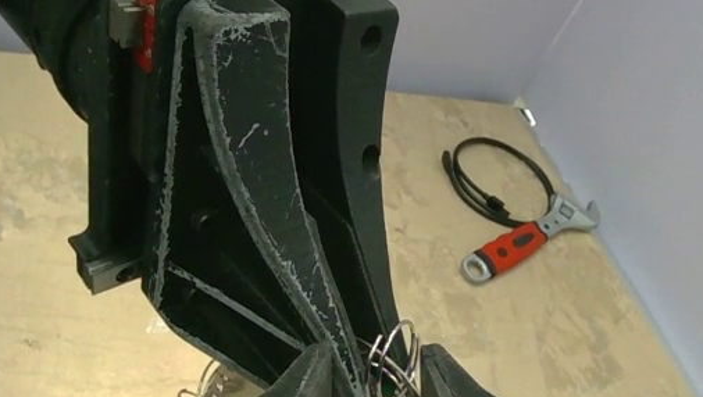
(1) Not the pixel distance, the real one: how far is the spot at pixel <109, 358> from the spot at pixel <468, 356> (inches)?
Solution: Looks like 12.2 inches.
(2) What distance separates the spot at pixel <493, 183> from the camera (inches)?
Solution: Close to 29.6 inches.
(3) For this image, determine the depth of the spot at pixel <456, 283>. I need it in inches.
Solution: Looks like 24.2 inches.
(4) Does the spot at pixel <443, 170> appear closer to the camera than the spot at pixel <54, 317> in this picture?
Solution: Nope.
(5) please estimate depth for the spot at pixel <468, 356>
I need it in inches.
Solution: The depth is 21.9 inches.
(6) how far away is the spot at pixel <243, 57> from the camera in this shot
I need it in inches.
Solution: 5.1 inches, roughly.
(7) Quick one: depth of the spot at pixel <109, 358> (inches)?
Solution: It's 17.9 inches away.
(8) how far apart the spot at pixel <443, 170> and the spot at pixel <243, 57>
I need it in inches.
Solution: It comes to 24.5 inches.
